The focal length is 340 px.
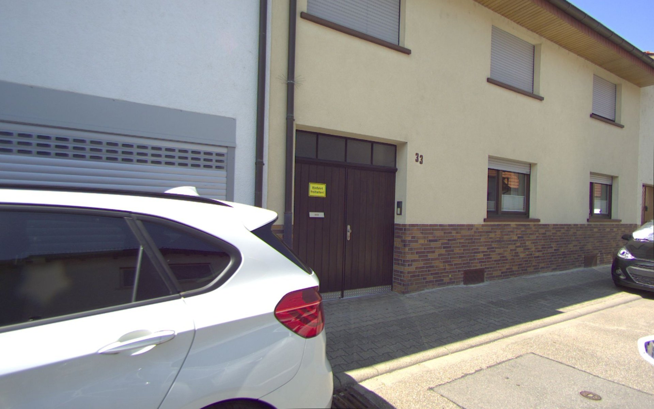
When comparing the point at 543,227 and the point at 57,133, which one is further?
the point at 543,227

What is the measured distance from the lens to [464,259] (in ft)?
21.9

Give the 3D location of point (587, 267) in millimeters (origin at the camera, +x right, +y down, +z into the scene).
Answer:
(6820, 1541, 8861)

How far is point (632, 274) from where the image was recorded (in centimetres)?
652

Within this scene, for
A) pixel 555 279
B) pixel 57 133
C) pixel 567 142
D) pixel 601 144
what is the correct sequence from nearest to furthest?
pixel 57 133 → pixel 555 279 → pixel 567 142 → pixel 601 144

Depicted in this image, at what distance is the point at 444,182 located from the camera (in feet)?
20.9

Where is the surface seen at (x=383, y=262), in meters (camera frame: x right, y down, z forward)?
(0.97, 0.96, 6.02)

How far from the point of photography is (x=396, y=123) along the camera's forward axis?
18.8 feet

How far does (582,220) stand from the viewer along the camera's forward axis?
9.27 metres

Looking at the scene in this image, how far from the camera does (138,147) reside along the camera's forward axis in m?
3.73

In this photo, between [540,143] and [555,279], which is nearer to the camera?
[555,279]

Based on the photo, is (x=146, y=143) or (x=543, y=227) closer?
(x=146, y=143)

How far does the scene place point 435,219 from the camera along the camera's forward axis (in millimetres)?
6267

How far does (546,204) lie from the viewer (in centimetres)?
832

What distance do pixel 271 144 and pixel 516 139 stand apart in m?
5.86

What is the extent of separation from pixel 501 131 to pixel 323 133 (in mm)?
4329

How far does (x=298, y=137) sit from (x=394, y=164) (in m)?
2.65

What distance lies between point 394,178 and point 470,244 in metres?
2.21

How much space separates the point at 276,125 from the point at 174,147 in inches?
53.1

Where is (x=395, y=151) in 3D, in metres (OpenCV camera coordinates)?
(1.19, -0.96, 6.05)

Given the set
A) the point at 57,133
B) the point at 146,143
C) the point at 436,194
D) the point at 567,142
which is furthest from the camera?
the point at 567,142

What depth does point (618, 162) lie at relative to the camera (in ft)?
34.3

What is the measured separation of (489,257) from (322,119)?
469 cm
